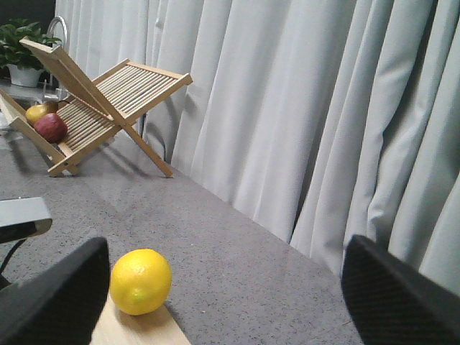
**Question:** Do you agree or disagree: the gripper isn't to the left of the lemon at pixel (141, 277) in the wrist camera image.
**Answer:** Agree

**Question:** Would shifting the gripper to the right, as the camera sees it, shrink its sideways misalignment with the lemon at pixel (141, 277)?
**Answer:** No

